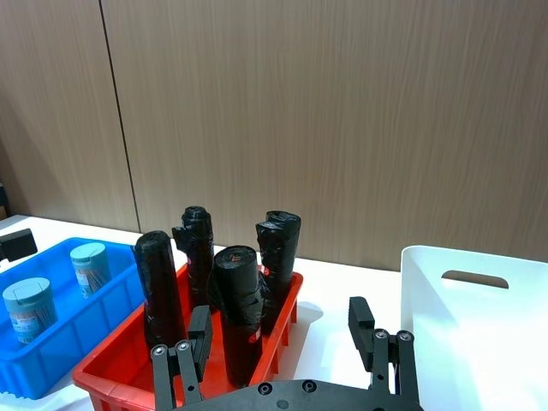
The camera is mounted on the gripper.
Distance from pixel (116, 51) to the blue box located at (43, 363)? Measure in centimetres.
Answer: About 52.6 centimetres
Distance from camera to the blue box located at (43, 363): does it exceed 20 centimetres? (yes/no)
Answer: Yes
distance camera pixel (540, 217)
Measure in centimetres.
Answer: About 50.3 centimetres
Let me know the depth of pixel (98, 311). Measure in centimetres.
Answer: About 43.3 centimetres
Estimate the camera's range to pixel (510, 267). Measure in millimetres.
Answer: About 416 millimetres
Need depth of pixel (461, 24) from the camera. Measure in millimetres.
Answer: About 451 millimetres
